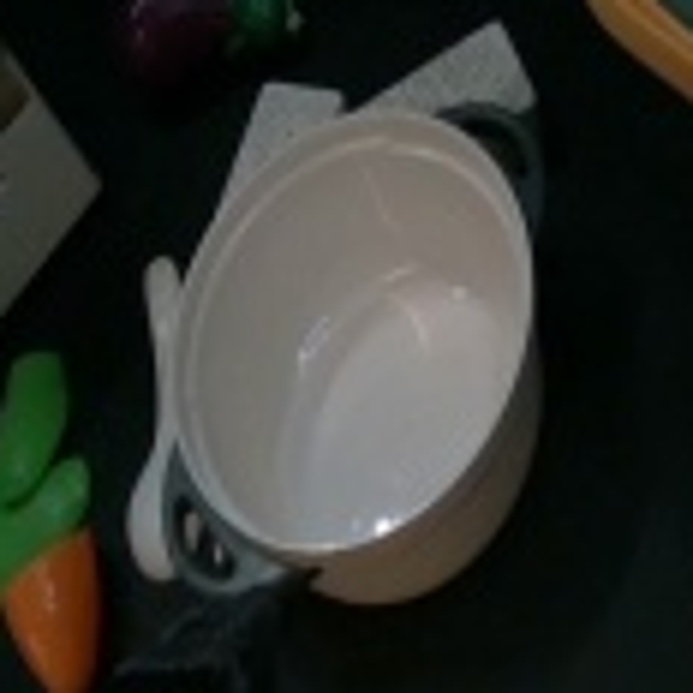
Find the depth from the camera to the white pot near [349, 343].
35.4cm.
